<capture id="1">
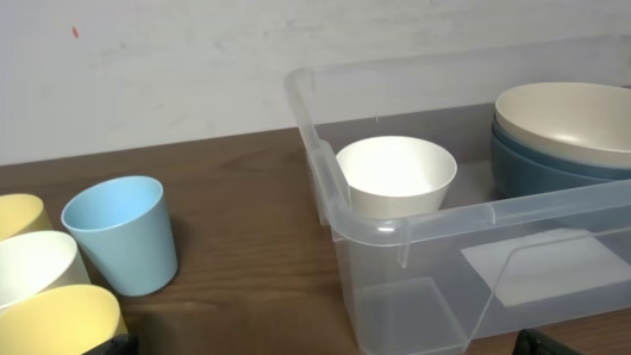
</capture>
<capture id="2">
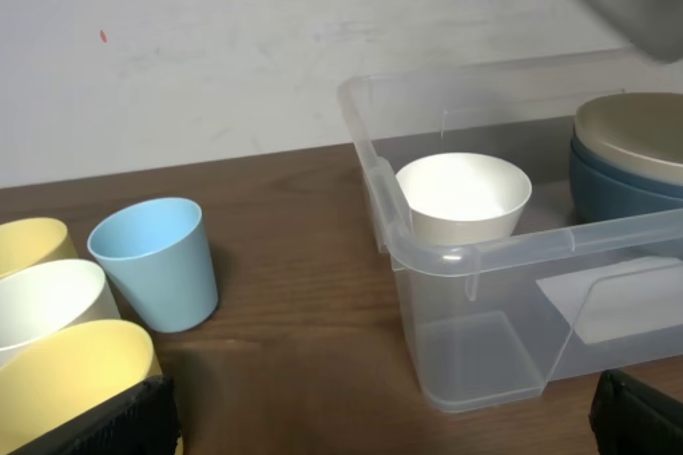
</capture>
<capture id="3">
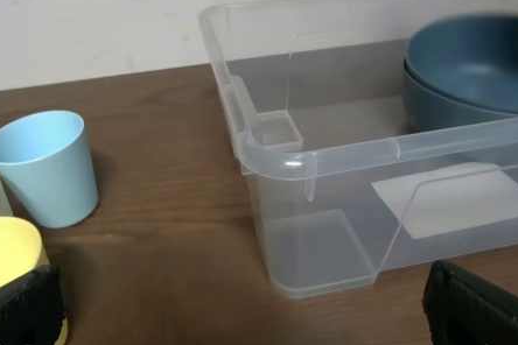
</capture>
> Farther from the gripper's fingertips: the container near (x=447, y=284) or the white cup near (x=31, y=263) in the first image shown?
The white cup.
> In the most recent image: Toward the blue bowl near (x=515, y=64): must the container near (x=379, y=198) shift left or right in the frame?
Right.
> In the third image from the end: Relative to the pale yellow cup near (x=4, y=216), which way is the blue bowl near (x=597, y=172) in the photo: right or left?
Right.
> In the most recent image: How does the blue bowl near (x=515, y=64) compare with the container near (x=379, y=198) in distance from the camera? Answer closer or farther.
Farther.
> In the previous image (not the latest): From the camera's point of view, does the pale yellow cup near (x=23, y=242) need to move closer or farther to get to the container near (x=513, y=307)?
Closer.
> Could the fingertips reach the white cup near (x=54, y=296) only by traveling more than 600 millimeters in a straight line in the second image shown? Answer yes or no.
No.
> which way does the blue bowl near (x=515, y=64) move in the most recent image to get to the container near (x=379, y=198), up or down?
Down.
